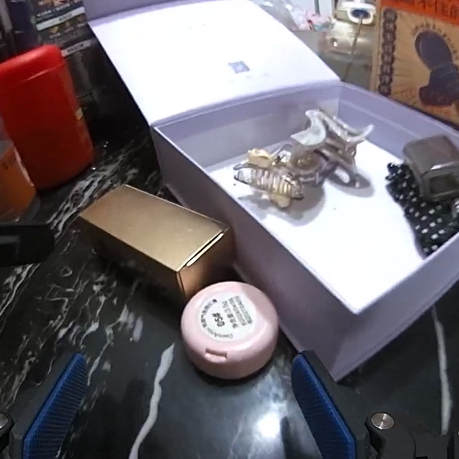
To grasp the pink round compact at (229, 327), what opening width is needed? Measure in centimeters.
4.6cm
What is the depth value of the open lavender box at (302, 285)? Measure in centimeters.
12.7cm
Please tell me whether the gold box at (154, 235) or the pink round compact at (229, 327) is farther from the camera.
The gold box
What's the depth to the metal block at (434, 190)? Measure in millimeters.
169mm
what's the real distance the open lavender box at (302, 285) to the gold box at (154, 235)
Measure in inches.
3.5in
